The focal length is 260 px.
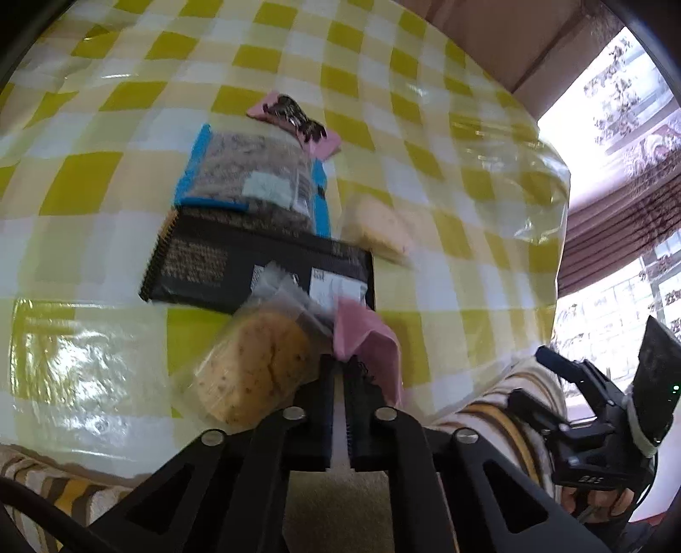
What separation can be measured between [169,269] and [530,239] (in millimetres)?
433

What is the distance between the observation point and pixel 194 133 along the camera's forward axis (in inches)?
5.88

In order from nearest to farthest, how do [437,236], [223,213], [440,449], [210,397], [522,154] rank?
1. [440,449]
2. [210,397]
3. [223,213]
4. [437,236]
5. [522,154]

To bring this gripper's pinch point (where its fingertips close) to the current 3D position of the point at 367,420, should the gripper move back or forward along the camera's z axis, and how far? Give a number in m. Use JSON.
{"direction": "back", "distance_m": 0.055}

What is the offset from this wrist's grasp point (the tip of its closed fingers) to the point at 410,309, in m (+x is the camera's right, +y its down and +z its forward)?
(0.055, -0.022, 0.058)

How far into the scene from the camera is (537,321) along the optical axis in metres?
0.302

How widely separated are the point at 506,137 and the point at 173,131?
44.5cm

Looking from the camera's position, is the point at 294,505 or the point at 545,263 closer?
the point at 294,505

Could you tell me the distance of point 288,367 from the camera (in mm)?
111

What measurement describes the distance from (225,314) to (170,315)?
1.17 inches

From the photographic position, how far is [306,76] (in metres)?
0.237

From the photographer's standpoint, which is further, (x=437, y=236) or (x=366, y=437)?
(x=437, y=236)

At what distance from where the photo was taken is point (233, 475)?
2.27 inches

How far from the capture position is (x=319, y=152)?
0.189 meters

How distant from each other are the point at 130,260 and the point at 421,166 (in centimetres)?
30.1

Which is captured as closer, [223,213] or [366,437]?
[366,437]

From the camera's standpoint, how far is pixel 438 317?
0.201 meters

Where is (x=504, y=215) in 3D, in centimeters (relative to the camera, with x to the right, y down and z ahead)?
(25.2, -11.5, 32.3)

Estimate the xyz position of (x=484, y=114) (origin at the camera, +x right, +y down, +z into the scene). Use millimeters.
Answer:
(251, -301, 317)

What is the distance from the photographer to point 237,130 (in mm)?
168

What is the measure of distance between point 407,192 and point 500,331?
181 mm

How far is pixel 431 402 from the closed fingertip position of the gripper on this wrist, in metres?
0.093

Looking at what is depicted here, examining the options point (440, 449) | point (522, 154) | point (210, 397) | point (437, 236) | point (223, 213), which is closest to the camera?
point (440, 449)

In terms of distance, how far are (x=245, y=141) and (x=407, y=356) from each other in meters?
0.187

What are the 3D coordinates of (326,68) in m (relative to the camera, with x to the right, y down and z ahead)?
(-0.013, -0.295, 0.253)

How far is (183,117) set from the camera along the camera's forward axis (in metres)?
0.149

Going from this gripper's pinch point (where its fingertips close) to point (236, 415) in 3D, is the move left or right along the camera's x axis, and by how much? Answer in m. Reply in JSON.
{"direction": "left", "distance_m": 0.042}
